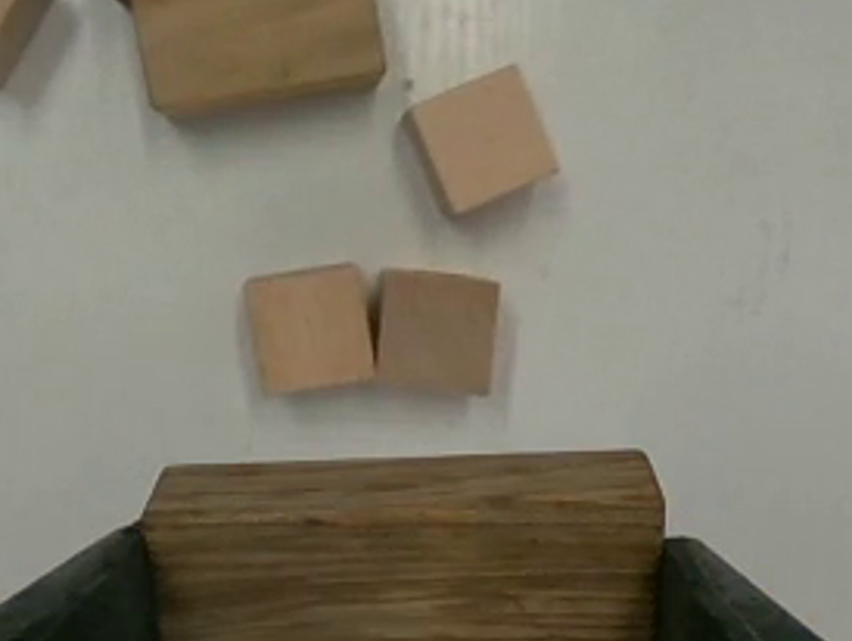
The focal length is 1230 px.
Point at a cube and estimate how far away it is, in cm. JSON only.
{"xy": [483, 141], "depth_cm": 31.1}
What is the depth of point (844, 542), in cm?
37.1
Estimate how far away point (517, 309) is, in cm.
34.9
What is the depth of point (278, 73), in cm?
30.3
